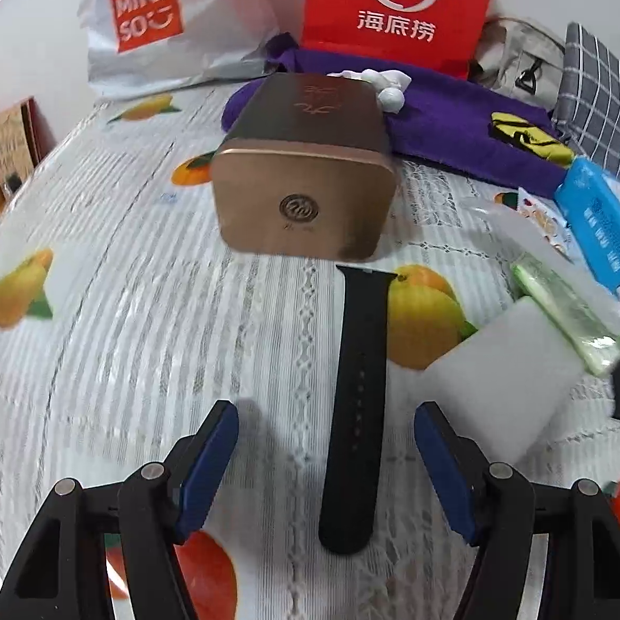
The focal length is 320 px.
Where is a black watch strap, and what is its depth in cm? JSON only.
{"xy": [353, 465], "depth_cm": 11.8}
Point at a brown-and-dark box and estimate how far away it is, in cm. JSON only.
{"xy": [303, 175], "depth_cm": 12.5}
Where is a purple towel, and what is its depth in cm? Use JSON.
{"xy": [450, 141], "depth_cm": 20.8}
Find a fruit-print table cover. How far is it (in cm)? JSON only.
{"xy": [134, 320], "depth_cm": 13.8}
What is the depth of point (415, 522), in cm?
10.8
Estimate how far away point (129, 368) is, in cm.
12.6
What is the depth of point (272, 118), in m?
0.13
